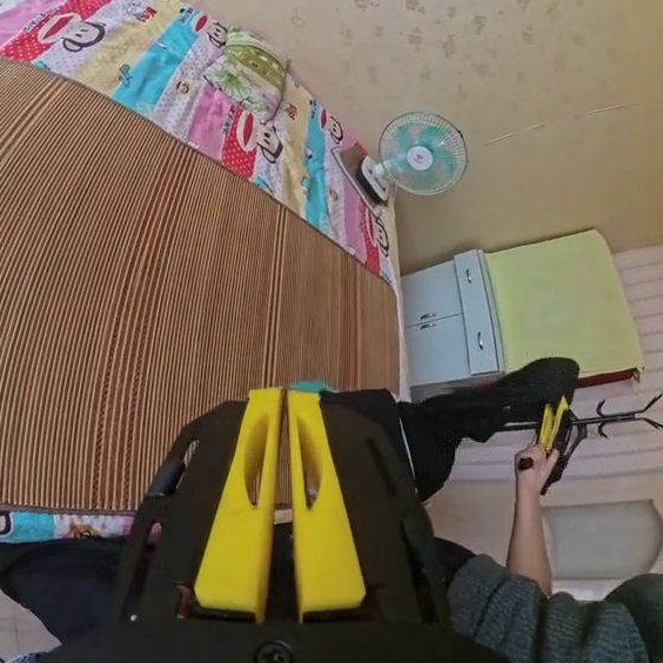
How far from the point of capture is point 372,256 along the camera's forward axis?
1278 mm

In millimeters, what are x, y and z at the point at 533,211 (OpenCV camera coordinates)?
(1296, -820, 1891)

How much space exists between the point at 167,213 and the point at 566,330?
2.202 metres

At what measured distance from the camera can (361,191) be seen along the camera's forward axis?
54.57 inches

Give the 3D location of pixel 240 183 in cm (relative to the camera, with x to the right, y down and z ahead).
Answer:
(-22.3, -39.0, 80.4)

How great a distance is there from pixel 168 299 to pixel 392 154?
1.181 metres

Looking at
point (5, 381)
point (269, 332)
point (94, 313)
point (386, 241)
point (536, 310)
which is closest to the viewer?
point (5, 381)

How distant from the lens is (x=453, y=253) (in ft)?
7.779

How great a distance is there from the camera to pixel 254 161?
877mm

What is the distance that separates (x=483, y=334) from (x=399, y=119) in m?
1.359

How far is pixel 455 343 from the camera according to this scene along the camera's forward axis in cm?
210.4

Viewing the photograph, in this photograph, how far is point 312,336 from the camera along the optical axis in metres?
0.867

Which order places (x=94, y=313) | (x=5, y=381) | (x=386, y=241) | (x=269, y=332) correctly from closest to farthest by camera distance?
(x=5, y=381), (x=94, y=313), (x=269, y=332), (x=386, y=241)

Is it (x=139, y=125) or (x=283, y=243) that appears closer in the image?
(x=139, y=125)

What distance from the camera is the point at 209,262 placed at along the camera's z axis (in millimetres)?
669

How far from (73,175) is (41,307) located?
263 mm

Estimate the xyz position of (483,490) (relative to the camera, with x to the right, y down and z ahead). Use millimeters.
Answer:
(1161, 1112, 2111)

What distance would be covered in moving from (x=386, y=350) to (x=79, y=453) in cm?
98.7

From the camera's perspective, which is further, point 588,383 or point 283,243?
point 588,383

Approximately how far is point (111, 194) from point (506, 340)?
7.138 feet

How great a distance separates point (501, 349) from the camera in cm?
195.6

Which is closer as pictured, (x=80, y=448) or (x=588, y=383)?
(x=80, y=448)

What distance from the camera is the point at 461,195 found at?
6.165 feet
